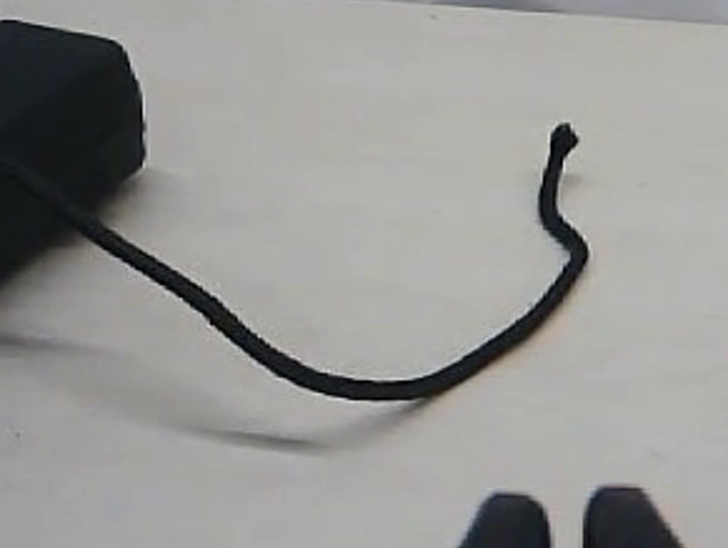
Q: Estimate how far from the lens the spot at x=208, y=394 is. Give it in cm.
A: About 42.5 cm
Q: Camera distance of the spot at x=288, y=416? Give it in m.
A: About 0.413 m
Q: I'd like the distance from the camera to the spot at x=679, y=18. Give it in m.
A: About 0.695 m
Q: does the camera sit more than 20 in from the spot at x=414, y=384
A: No
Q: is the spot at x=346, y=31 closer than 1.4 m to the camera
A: Yes
